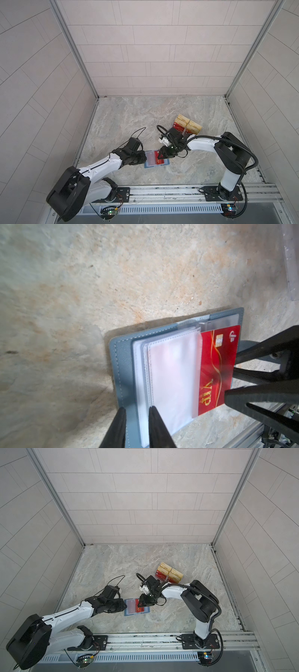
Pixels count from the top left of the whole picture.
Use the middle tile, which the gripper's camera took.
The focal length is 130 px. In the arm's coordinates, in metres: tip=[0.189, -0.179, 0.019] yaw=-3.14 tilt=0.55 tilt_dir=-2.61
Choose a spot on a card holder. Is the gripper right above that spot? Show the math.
Card holder: at (122, 360)
Where the gripper would land: (130, 406)
Error right in the picture: about -0.006 m
Error up in the picture: about 0.036 m
Picture right, in the arm's axes = (cos(yaw), sin(yaw)) = (cos(-3.14), sin(-3.14)) = (-1.000, -0.002)
Picture up, in the arm's axes = (-sin(yaw), cos(yaw)) = (0.002, -1.000)
Move = error right * picture right + error up * picture up = -0.006 * (-1.000, -0.002) + 0.036 * (0.002, -1.000) = (0.006, -0.036) m
New position = tip + move = (0.189, -0.179) + (0.006, -0.036) = (0.195, -0.215) m
Length of the move = sqrt(0.006^2 + (-0.036)^2) = 0.036 m
Lined up (within 0.02 m)? 0.036 >= 0.02, so no
